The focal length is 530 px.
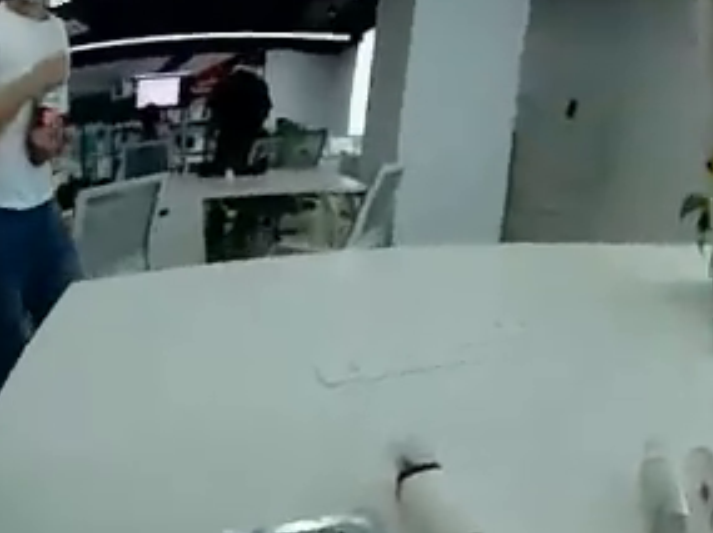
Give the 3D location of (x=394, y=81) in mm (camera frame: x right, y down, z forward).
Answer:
(160, -1100, 3050)

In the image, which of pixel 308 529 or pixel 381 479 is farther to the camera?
pixel 381 479

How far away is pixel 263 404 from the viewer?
0.552m

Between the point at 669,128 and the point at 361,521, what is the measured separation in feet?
10.211

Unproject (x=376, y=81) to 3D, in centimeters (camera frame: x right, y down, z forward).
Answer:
(6.1, -119.3, 332.2)

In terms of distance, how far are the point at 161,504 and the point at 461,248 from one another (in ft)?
3.250

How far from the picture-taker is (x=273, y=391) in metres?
0.577

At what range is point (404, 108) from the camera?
2.953 meters

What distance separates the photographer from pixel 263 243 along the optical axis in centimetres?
375.1

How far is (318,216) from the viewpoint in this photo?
12.089 ft

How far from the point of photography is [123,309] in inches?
34.13

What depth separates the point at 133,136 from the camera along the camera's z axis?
4.574m

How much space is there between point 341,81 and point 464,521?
21.674 ft

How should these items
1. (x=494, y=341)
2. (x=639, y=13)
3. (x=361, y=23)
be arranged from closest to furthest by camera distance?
(x=494, y=341), (x=639, y=13), (x=361, y=23)

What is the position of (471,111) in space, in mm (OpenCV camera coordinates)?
(635, -940, 3054)

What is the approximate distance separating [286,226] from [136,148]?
1.383 meters

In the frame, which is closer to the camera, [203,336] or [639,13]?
[203,336]

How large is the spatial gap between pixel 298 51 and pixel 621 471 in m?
6.589

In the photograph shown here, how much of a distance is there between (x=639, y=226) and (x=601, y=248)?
6.310ft

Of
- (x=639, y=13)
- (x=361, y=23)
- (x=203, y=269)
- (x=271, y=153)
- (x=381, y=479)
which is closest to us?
(x=381, y=479)

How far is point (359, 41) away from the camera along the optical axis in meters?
6.328

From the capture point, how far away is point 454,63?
116.14 inches

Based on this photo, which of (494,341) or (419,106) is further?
(419,106)
